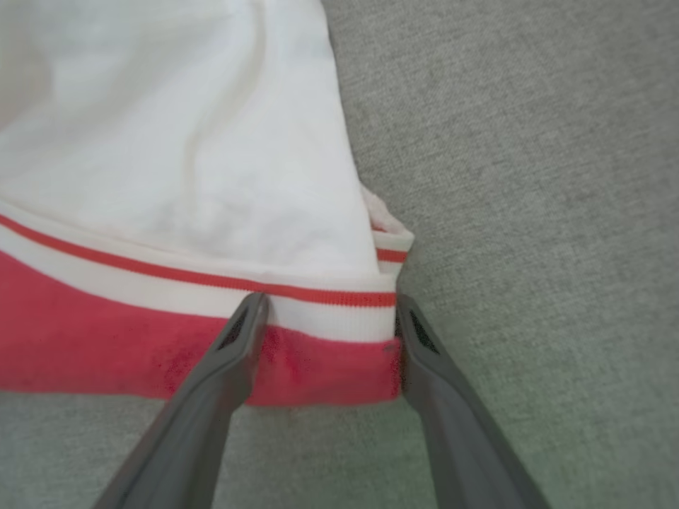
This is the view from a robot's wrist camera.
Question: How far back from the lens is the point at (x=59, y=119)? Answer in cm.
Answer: 12.9 centimetres

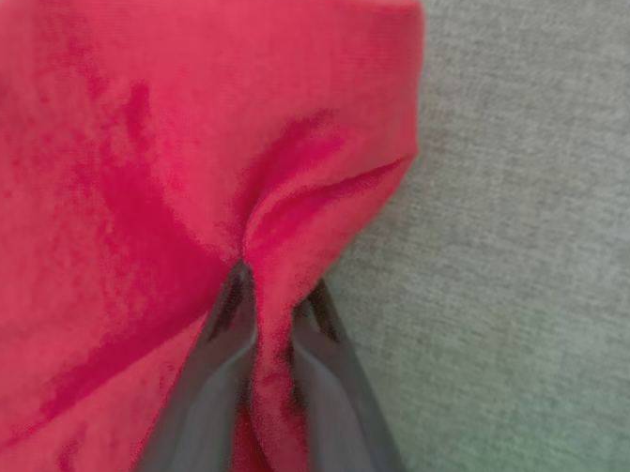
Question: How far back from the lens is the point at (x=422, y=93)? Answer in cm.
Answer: 9.3 centimetres

